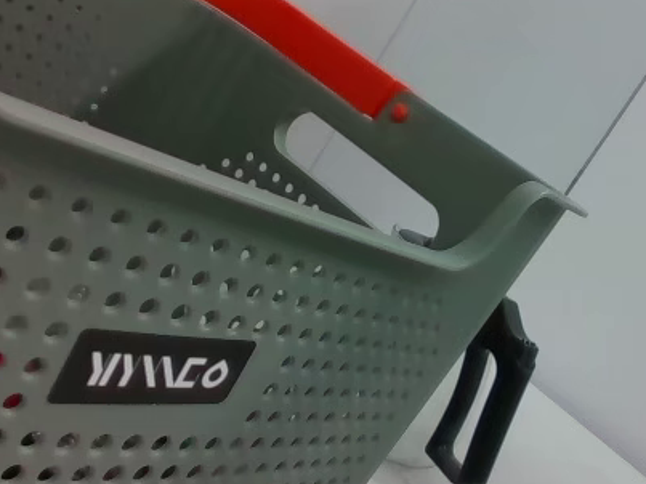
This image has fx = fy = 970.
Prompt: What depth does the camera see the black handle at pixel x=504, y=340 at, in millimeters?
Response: about 543 millimeters

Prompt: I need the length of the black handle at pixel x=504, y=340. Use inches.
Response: about 4.0 inches

